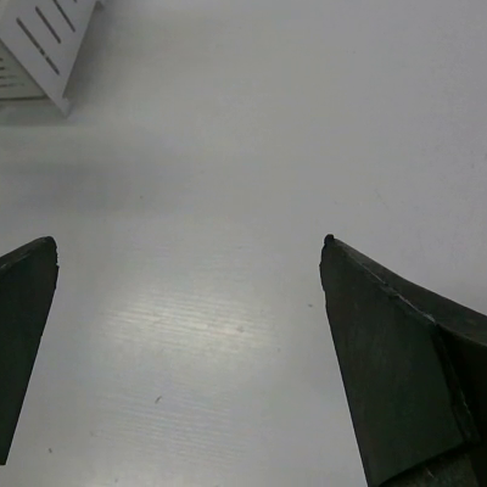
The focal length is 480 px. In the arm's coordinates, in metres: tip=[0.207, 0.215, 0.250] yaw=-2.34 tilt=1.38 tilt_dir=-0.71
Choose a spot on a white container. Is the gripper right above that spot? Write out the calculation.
White container: pixel (3, 39)
Spot straight below the gripper: (289, 368)
Gap right in the picture ≈ -0.220 m
Gap up in the picture ≈ 0.270 m
Picture right, in the arm's axes = (cos(yaw), sin(yaw)) = (cos(-2.34), sin(-2.34)) = (-0.696, -0.718)
Picture up, in the arm's axes = (-sin(yaw), cos(yaw)) = (0.718, -0.696)
Move = gap right × picture right + gap up × picture up = -0.220 × (-0.696, -0.718) + 0.270 × (0.718, -0.696) = (0.347, -0.030) m
Goal = tip + move = (0.207, 0.215) + (0.347, -0.030) = (0.554, 0.185) m
Distance to move = √(0.347² + (-0.030)²) = 0.348 m
Lined up (within 0.02 m)? 0.348 ≥ 0.02, so no
